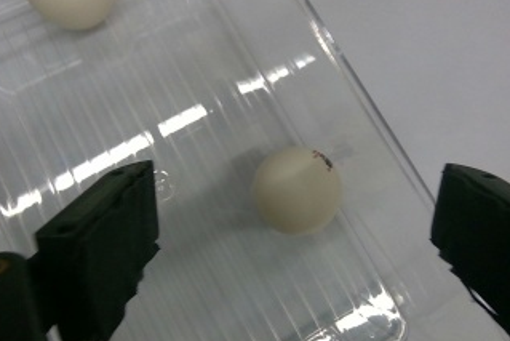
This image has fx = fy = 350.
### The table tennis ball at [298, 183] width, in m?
0.040

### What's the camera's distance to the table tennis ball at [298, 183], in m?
0.150

